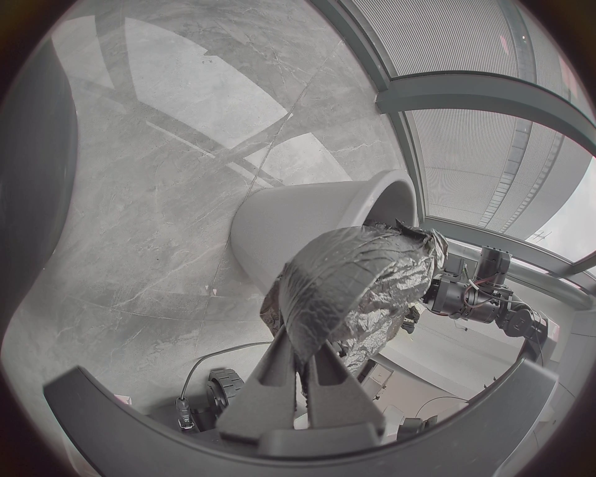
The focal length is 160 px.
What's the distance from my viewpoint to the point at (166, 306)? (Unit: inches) 9.0 inches
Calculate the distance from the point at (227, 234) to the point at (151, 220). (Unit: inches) 5.1 inches
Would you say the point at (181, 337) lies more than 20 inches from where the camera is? No
